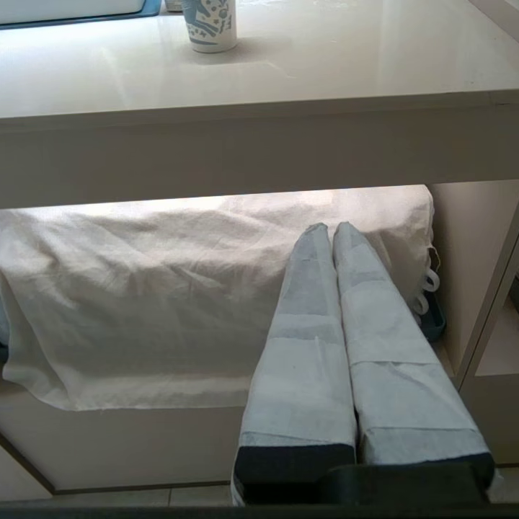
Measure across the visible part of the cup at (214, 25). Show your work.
True span: about 5.3 cm
Edges: (186, 27), (234, 24)
Apparent span = sqrt((234 - 186)^2 + (27 - 24)^2) = 48 px
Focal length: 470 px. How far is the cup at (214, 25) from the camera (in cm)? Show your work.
Distance = focal length * true span / apparent span = 470 * 5.3 / 48 = 51.9 cm
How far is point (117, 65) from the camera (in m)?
0.508
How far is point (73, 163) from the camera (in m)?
0.460
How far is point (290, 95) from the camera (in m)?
0.432
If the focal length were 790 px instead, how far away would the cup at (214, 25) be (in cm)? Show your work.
Distance = focal length * true span / apparent span = 790 * 5.3 / 48 = 87.2 cm
